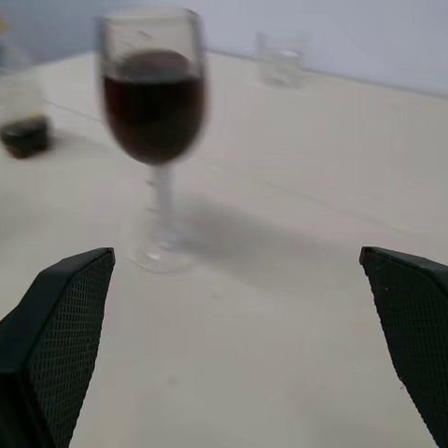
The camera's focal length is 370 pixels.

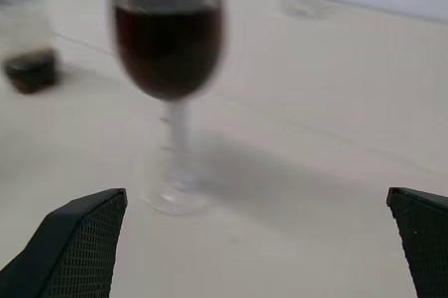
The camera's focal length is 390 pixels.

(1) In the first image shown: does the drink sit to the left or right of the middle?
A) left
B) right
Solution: A
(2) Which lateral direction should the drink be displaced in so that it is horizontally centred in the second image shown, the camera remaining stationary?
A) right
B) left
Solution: A
